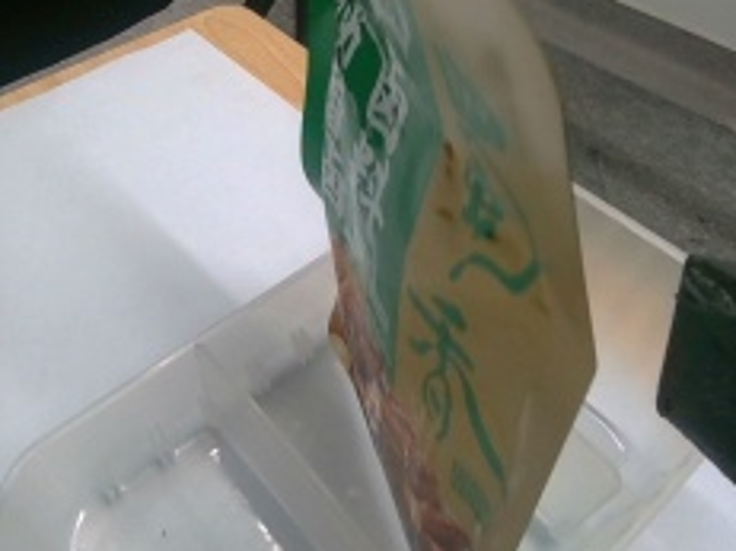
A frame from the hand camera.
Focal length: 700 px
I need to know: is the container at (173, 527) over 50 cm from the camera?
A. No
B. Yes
A
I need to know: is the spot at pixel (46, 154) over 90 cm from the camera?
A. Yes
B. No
B
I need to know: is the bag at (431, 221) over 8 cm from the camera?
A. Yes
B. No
A
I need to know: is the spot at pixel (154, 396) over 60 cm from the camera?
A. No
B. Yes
A
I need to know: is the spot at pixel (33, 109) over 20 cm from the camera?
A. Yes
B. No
A
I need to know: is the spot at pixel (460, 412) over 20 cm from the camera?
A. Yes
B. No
B
